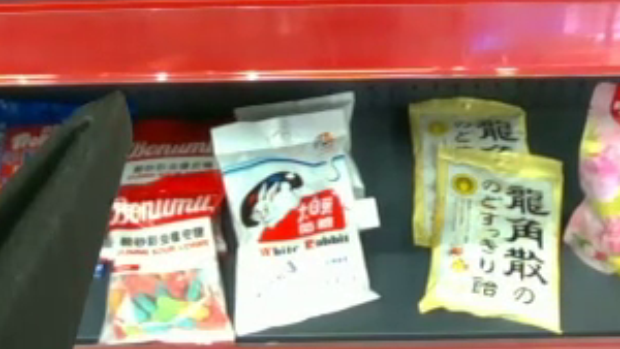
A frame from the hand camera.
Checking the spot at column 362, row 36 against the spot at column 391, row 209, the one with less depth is the spot at column 362, row 36.
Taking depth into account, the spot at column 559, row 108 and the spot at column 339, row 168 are 29 centimeters apart.
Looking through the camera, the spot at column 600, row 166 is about 60 centimeters away.
